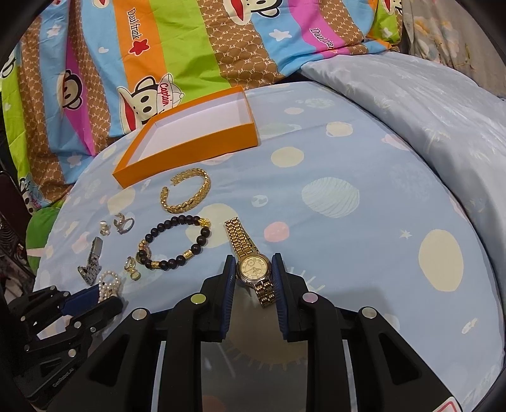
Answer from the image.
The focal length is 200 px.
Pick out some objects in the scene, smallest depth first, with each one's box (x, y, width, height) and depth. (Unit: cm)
1. light blue blanket: [36, 82, 468, 330], 14.5 cm
2. black bead bracelet: [136, 215, 75, 56], 15.3 cm
3. gold earring: [124, 256, 17, 25], 15.6 cm
4. gold bracelet: [160, 168, 51, 46], 18.5 cm
5. silver ring: [113, 213, 22, 22], 19.9 cm
6. orange box: [113, 86, 146, 103], 29.7 cm

